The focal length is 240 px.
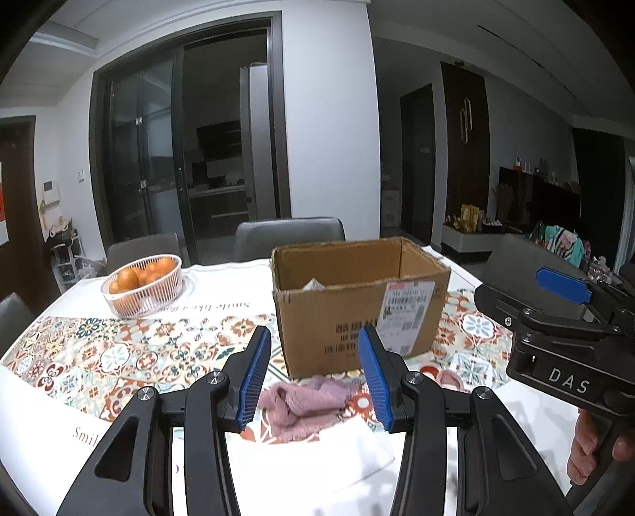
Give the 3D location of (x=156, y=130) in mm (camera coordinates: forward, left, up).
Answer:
(1256, 1129, 994)

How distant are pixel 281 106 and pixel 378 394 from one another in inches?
61.92

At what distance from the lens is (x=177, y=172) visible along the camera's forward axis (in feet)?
4.564

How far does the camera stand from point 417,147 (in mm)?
2802

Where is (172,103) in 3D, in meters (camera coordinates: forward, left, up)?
(1.171, 0.978, 1.148)

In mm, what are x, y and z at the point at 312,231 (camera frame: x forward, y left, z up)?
(786, 7, 124)

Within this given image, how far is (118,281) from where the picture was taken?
19.35 inches

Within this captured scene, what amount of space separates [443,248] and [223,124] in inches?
133.92

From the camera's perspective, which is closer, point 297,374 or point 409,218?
point 297,374

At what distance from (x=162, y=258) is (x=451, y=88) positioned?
2.977m

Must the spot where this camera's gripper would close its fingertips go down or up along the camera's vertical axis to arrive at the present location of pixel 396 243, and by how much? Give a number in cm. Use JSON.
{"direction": "up", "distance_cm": 8.1}

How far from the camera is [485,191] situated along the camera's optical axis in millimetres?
2296

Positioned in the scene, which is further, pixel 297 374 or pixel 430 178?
pixel 430 178

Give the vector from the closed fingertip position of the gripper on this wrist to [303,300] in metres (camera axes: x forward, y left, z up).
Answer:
(0.139, 0.012, 0.001)

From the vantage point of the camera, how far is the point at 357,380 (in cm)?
32.2

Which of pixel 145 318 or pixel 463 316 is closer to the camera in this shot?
pixel 463 316

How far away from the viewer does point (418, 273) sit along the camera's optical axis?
377 mm

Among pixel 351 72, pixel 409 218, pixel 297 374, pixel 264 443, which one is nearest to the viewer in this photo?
pixel 264 443

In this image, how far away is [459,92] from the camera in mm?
1795

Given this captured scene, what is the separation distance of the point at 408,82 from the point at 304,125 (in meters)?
2.476

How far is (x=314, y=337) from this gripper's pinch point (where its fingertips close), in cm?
17.1

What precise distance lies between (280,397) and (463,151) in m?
2.872

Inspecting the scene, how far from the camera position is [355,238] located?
5.329ft

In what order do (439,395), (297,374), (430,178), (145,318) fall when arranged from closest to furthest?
(439,395) < (297,374) < (145,318) < (430,178)

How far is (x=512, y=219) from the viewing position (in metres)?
2.287

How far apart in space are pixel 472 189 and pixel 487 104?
3.810 feet

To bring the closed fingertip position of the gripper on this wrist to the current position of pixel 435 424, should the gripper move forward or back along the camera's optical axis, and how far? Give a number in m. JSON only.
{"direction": "back", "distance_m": 0.075}
